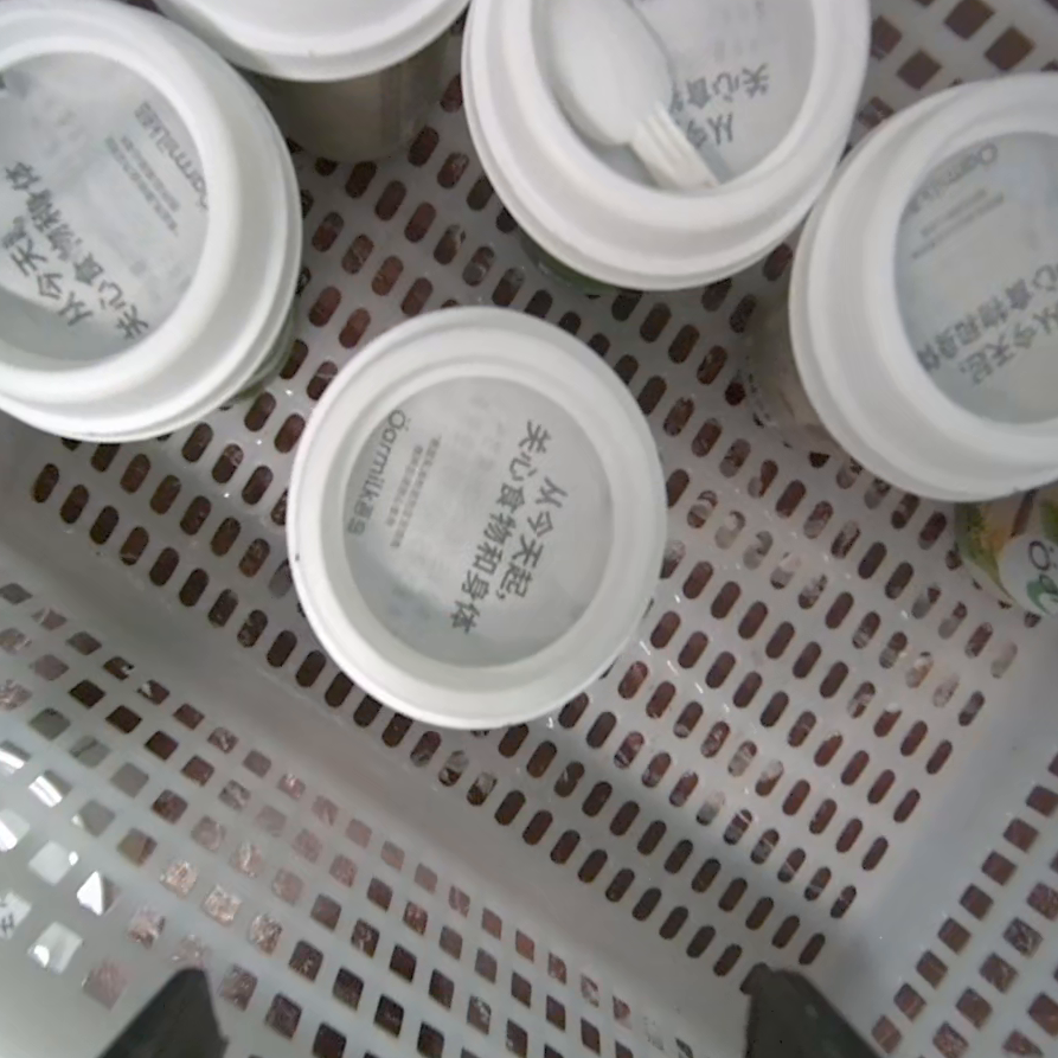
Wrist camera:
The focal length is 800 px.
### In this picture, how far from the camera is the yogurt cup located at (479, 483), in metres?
About 0.148 metres

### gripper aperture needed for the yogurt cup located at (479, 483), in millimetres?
About 67 millimetres

